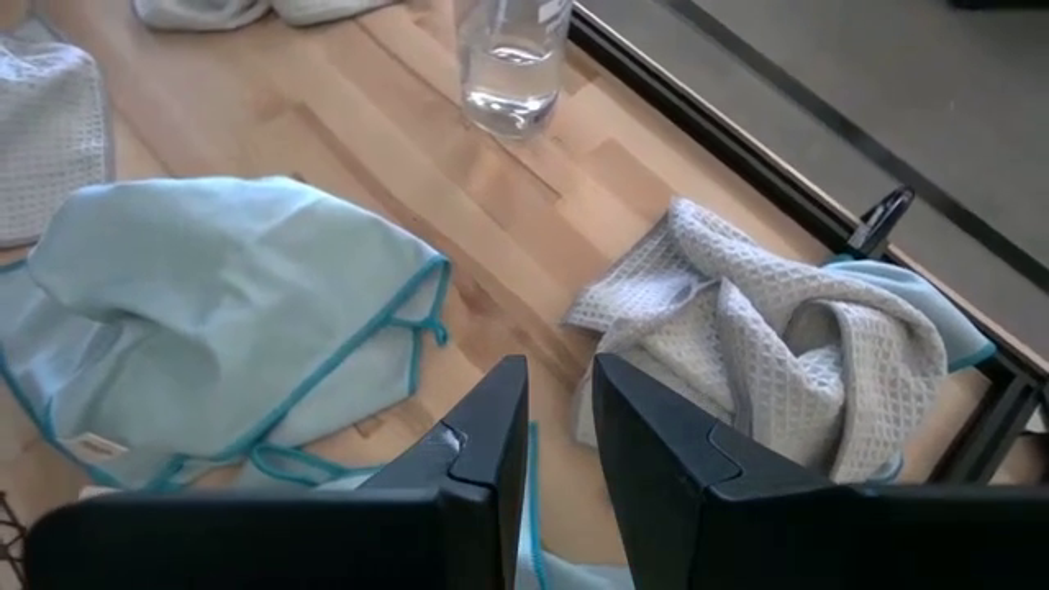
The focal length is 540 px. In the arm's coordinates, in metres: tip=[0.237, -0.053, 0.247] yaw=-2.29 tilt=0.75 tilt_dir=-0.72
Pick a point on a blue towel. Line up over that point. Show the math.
Blue towel: at (215, 312)
Going straight down, the gripper lands at: (541, 473)
Error right in the picture ≈ -0.196 m
Error up in the picture ≈ 0.086 m
Picture right, in the arm's axes = (cos(yaw), sin(yaw)) = (cos(-2.29), sin(-2.29)) = (-0.659, -0.752)
Picture up, in the arm's axes = (-sin(yaw), cos(yaw)) = (0.752, -0.659)
Move = error right × picture right + error up × picture up = -0.196 × (-0.659, -0.752) + 0.086 × (0.752, -0.659) = (0.194, 0.091) m
Goal = tip + move = (0.237, -0.053) + (0.194, 0.091) = (0.431, 0.038) m
Distance to move = √(0.194² + 0.091²) = 0.214 m
Lined up to begin with (within 0.02 m)? 0.214 ≥ 0.02, so no
